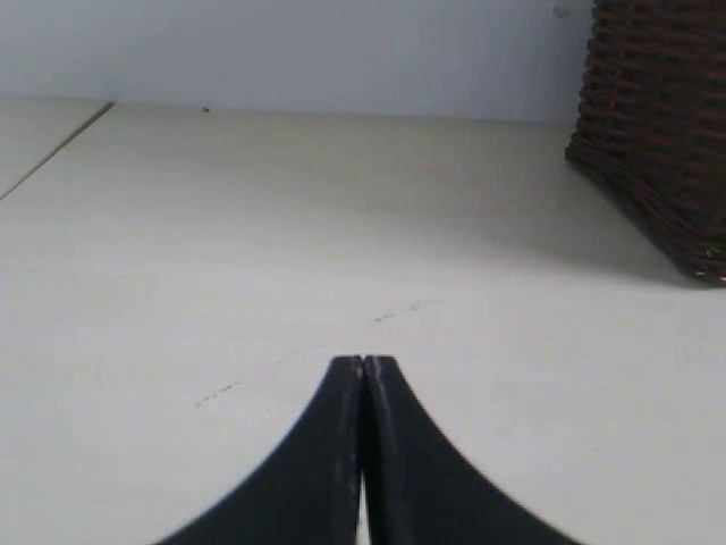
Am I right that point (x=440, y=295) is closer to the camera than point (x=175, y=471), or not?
No
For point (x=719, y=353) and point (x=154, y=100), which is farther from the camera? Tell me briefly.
Comparing how far point (x=719, y=353) and point (x=154, y=100) are from the camera, the farther is point (x=154, y=100).
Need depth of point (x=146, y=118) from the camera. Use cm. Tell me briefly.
From where the picture was taken, point (x=146, y=118) is about 66.9 centimeters away.
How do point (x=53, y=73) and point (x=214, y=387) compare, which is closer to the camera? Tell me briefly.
Depth-wise, of point (x=53, y=73) and point (x=214, y=387), the nearer is point (x=214, y=387).
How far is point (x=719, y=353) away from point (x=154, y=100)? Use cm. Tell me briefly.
The distance from point (x=719, y=353) to point (x=154, y=100) is 64.4 centimeters.
